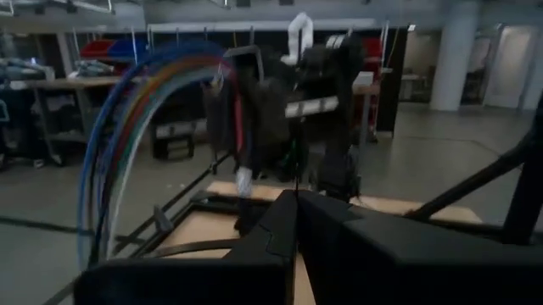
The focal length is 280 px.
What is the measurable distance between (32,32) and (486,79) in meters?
7.641

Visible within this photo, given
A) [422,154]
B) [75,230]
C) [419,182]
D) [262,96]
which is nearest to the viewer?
[262,96]

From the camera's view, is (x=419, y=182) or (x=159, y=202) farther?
(x=419, y=182)

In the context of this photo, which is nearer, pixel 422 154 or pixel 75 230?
pixel 75 230

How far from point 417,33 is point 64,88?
17.170 feet

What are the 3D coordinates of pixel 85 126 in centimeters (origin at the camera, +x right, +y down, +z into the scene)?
(-206.8, -31.2, 299.4)

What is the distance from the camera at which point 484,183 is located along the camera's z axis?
531mm

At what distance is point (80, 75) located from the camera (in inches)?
137.43

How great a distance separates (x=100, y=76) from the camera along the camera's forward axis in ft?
11.761

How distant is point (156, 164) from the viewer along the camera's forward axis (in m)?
3.234

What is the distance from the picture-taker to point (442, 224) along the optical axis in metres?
0.626

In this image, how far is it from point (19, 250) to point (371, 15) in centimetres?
519.2

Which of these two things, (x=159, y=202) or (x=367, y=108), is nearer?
(x=159, y=202)

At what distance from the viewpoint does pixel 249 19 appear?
4.670 metres

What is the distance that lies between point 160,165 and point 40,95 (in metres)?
1.462

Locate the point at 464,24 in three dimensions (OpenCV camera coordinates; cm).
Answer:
(314.3, -215.4, 446.5)

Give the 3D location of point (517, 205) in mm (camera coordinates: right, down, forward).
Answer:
(483, 100, 536)

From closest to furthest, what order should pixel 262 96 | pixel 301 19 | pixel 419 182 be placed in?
pixel 262 96, pixel 301 19, pixel 419 182

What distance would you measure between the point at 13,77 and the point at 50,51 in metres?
1.785

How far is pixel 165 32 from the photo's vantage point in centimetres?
466.4

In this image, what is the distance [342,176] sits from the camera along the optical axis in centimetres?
58.7

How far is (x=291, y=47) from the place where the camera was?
2.447m

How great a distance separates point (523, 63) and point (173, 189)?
19.137 ft
